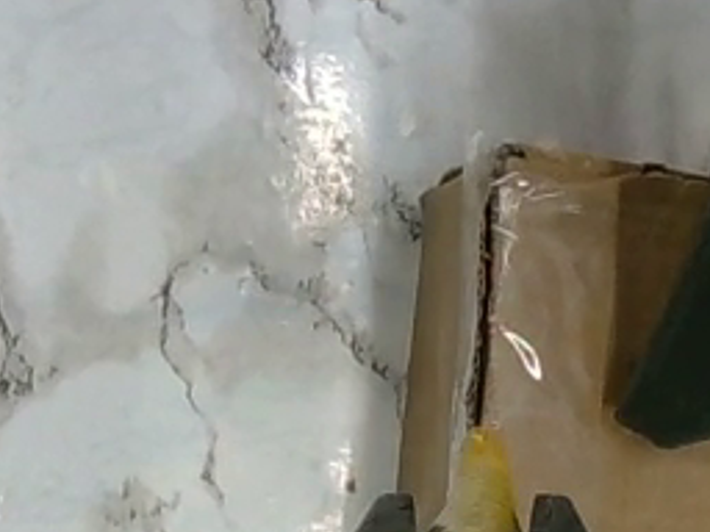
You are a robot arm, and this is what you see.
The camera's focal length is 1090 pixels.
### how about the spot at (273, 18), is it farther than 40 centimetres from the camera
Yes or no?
no

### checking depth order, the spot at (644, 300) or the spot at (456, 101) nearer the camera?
spot at (644, 300)

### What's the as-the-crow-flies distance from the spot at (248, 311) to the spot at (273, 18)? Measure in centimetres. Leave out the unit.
6.9

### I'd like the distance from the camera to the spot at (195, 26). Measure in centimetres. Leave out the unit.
26.4

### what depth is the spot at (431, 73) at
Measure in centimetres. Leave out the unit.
27.2

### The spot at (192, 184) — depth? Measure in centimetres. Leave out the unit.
26.3

